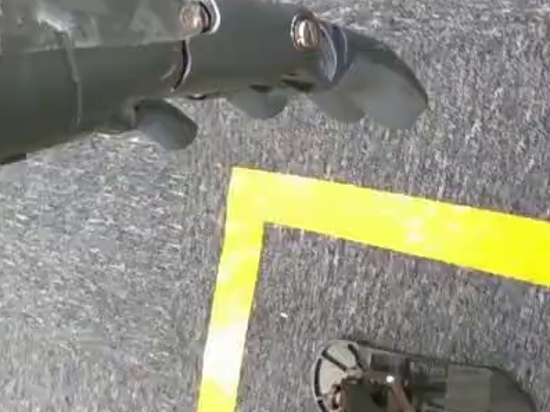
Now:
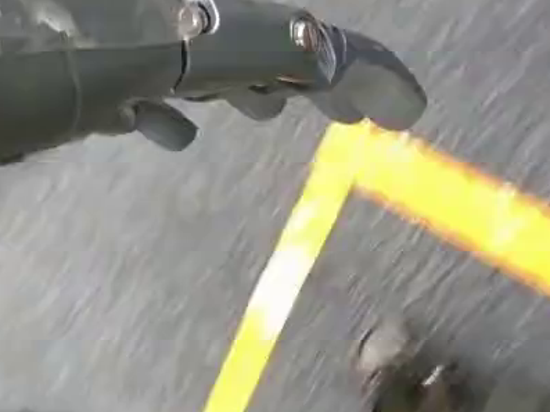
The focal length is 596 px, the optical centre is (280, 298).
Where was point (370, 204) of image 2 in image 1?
[288, 236]
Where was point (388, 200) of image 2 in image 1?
[302, 228]
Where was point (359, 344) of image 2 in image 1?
[315, 368]
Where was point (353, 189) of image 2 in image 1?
[268, 227]
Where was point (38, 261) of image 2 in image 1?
out of view
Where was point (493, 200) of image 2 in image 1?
[394, 206]
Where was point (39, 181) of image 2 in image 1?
out of view
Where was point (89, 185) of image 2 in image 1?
[17, 297]
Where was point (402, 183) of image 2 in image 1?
[311, 210]
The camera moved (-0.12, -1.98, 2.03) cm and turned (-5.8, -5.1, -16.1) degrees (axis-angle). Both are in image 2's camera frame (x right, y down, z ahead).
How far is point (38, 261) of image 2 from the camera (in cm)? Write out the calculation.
Match in image 1: out of view, so can't triangulate
Depth ≈ 98.1 cm
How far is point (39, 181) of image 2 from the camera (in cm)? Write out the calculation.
Match in image 1: out of view, so can't triangulate
Depth ≈ 97.4 cm
